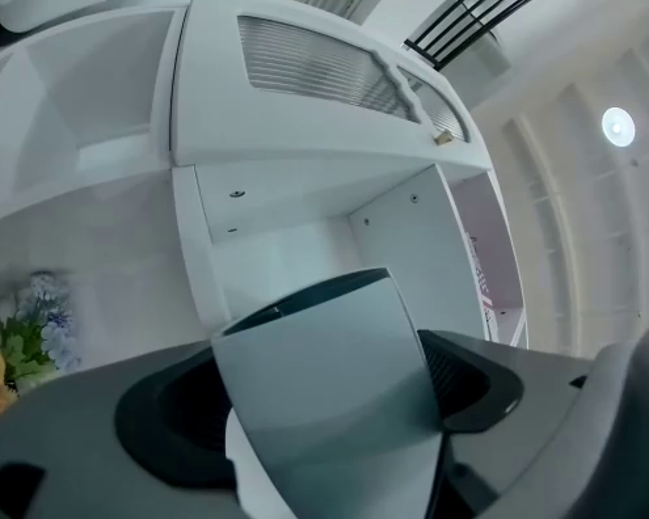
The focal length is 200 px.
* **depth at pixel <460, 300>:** 282 millimeters.
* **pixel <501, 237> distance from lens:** 431 millimeters.
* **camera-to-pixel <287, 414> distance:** 72 millimeters.
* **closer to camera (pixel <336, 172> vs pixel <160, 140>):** Pixel <160, 140>.
